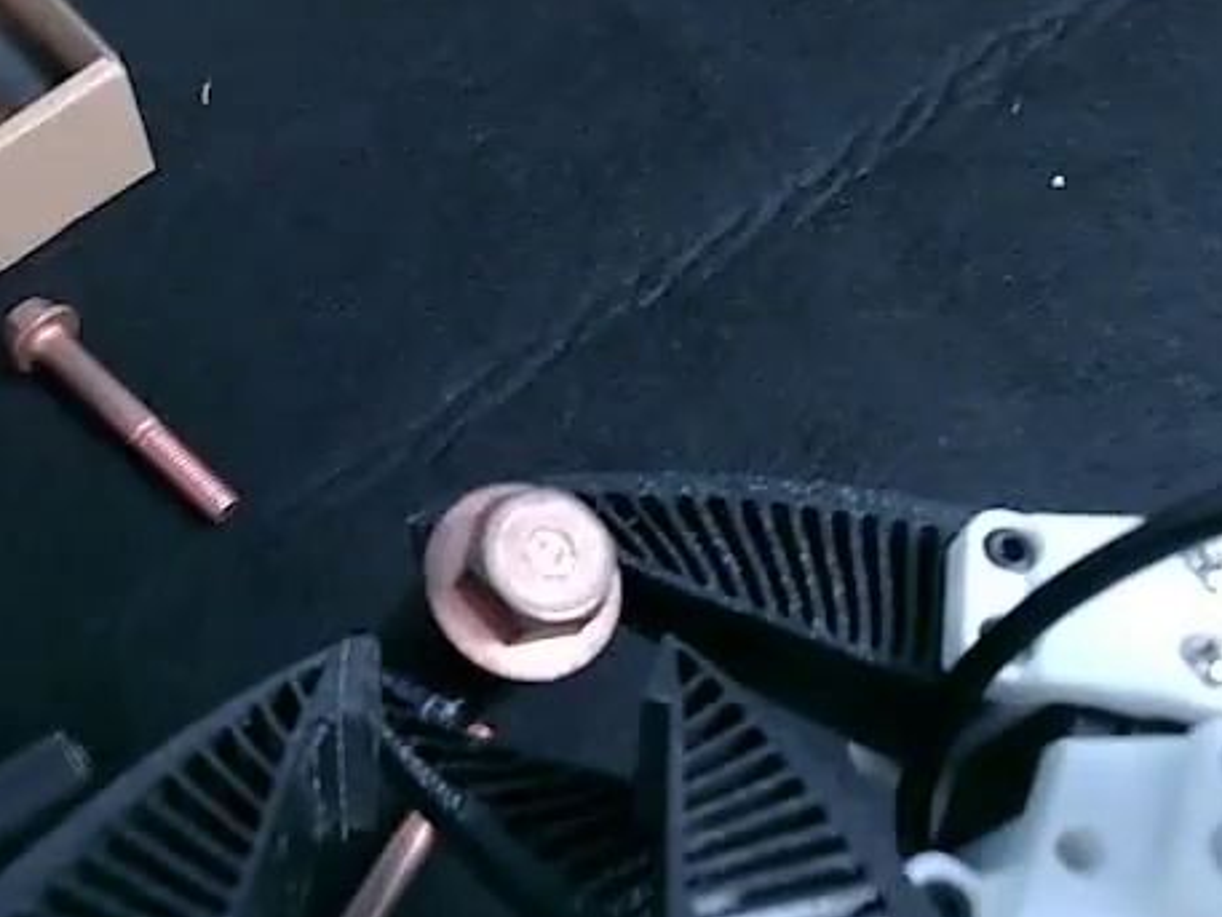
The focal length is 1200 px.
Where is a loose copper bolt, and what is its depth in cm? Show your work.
Position in the image: (121, 410)
Edge pixels: (14, 308), (224, 518)
Span in pixels = √((224 - 14)² + (518 - 308)²) = 297 px
True span ≈ 7.5 cm
Depth = focal length · true span / span in pixels = 1200 · 7.5 / 297 = 30.3 cm
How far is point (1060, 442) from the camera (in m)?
0.313
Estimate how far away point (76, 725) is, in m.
0.282
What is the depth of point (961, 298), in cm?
32.8
